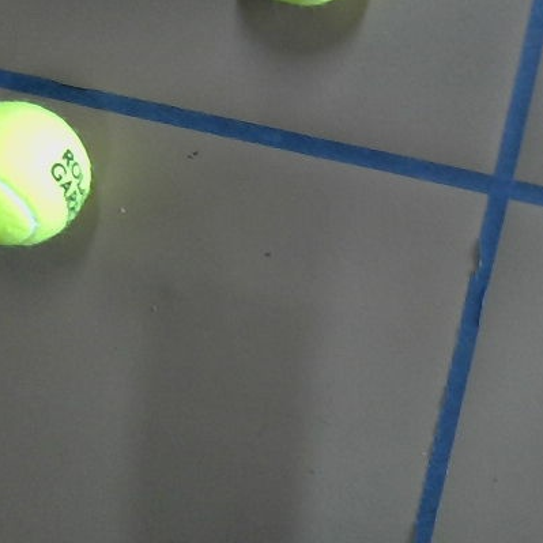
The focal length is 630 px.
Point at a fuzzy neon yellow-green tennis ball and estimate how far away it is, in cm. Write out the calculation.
Position in the image: (11, 162)
Edge pixels: (12, 101), (12, 244)
Span in pixels = 244 - 101 = 143 px
Actual span ≈ 6.6 cm
Depth = focal length × actual span / span in pixels = 630 × 6.6 / 143 = 29.1 cm
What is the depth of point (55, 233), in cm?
30.5
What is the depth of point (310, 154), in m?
0.327
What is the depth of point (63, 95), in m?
0.336
